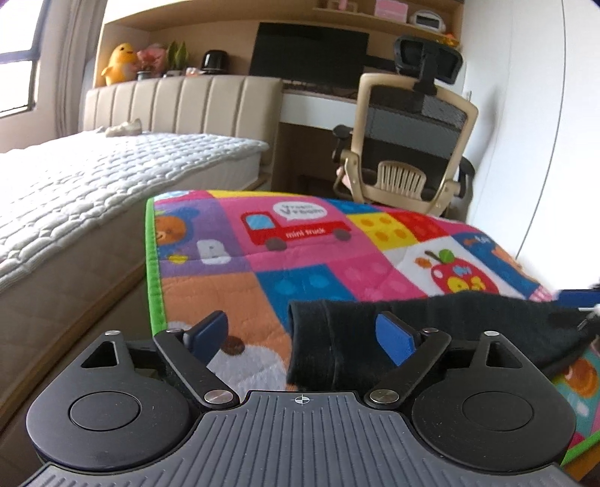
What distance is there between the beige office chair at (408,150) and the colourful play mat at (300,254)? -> Approximately 85.0 cm
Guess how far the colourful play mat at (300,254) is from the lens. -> Approximately 35.5 cm
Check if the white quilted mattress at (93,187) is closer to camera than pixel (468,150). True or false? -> True
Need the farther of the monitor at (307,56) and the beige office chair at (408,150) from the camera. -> The monitor
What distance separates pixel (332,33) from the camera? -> Approximately 131.3 cm
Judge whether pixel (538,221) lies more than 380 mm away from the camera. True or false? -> True
